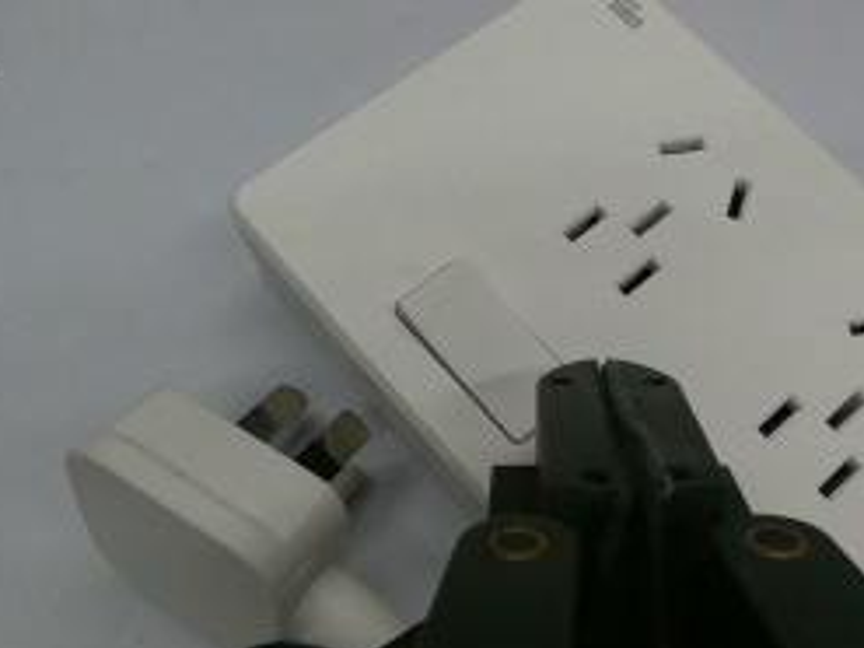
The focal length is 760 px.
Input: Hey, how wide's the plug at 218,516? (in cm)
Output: 3.3 cm.
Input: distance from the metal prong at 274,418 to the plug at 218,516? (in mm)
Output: 34 mm.
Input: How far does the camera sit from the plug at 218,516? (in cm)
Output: 9.5 cm.
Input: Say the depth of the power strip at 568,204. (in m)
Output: 0.126 m.
